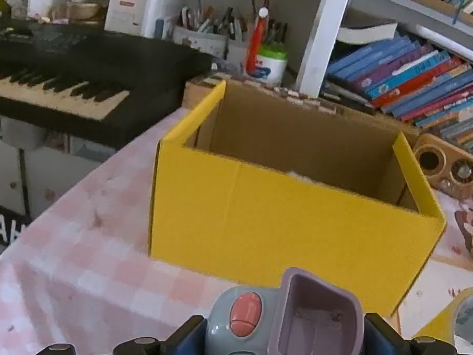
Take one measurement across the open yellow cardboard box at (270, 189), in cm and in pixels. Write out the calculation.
Physical span ≈ 23.4 cm
Edge pixels: (155, 161), (442, 232)
Apparent span = sqrt((442 - 155)^2 + (232 - 161)^2) = 296 px
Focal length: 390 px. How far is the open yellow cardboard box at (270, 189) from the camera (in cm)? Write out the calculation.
Depth = focal length * physical span / apparent span = 390 * 23.4 / 296 = 30.8 cm
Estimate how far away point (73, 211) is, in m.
0.36
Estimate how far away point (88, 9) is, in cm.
82.3
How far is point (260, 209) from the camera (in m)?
0.30
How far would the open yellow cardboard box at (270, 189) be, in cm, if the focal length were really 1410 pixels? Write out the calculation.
Depth = focal length * physical span / apparent span = 1410 * 23.4 / 296 = 111.5 cm
